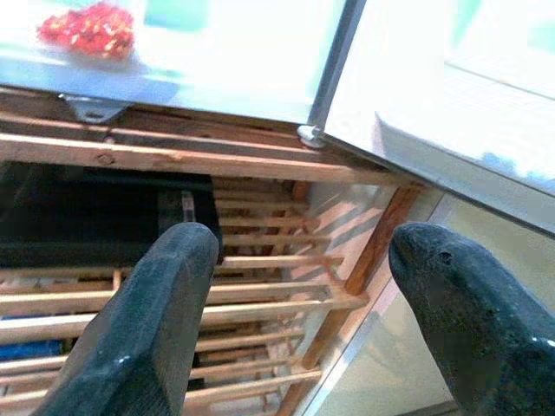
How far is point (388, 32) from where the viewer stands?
9.27 inches

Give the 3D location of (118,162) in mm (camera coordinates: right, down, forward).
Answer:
(-114, -30, 251)

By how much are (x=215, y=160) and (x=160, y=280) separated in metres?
0.212

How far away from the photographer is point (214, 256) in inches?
4.08

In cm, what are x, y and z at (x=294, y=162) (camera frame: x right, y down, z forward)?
(1.6, -3.6, 30.0)

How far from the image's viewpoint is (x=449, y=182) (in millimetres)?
258

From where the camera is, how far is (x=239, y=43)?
302 mm

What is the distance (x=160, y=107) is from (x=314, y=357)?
1.552 ft

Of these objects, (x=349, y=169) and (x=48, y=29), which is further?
(x=349, y=169)

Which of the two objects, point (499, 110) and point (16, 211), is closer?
point (499, 110)

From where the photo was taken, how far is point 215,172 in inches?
10.87

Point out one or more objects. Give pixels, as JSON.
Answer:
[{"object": "black box", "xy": [86, 212]}]

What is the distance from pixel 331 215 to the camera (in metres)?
0.537

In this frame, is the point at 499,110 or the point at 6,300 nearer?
the point at 499,110

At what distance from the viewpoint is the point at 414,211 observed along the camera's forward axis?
37.9 cm

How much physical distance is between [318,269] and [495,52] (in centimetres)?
39.3

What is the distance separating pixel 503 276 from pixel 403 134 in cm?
18.4

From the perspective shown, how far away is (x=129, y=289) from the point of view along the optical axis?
0.216ft
